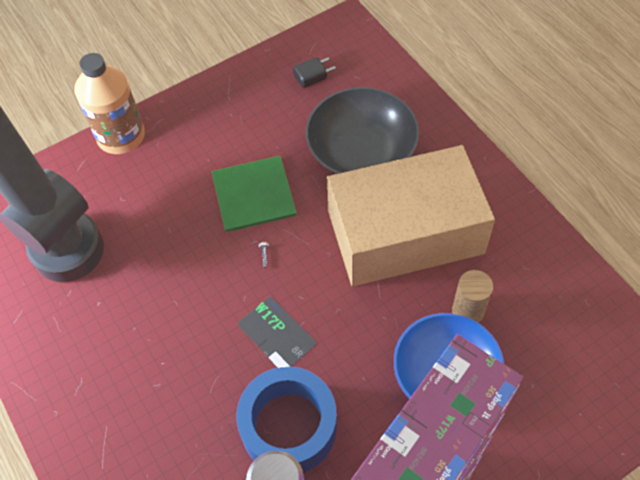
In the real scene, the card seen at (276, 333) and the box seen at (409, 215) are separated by 212 mm, point to point.
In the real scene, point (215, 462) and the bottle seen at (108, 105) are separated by 462 mm, point to point.
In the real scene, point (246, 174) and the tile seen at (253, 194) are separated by 34 mm, point to point.
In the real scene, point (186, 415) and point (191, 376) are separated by 47 mm, point to point.
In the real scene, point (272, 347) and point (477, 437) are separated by 402 mm, point to point.
